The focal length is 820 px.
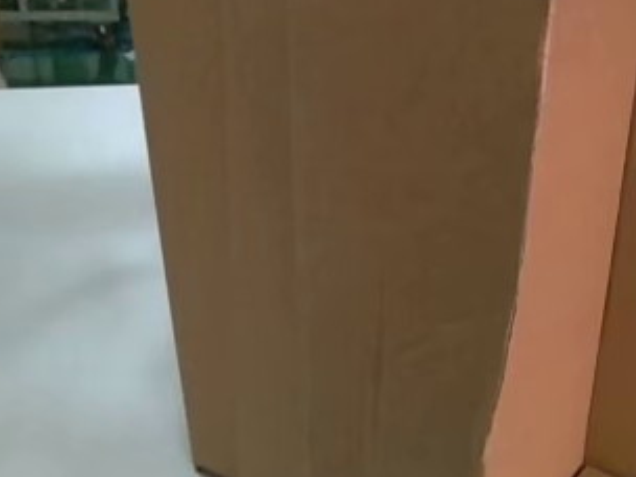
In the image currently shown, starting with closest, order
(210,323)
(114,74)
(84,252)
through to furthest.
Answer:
(210,323) → (84,252) → (114,74)

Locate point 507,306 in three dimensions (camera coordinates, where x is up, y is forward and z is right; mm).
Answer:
(-12, 140, 32)

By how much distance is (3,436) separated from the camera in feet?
1.19

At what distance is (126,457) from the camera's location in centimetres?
35.6

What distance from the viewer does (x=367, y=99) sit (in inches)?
5.56

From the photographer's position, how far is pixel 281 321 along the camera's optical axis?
0.22 meters

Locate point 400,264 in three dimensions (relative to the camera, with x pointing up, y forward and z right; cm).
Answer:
(-0.5, 14.9, 1.5)

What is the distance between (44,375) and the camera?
402 millimetres

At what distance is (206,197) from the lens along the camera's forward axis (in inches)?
10.60

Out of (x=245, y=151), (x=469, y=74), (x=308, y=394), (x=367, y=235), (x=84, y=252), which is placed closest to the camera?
(x=469, y=74)

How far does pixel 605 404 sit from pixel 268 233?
19.8 cm

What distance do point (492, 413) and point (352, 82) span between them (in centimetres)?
6.4

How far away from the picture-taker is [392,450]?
16.6 cm

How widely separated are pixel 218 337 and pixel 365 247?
0.15m

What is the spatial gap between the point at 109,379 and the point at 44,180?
0.25 meters

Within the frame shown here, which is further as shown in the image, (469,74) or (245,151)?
(245,151)

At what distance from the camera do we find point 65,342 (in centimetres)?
42.8

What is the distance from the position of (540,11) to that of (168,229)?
19.6cm

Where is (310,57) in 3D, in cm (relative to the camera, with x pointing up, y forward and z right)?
(3.2, 14.5, -0.1)

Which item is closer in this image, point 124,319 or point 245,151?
point 245,151

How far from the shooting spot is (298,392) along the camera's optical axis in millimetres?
233

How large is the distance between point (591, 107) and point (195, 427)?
19.7 cm

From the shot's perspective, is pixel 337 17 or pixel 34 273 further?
pixel 34 273
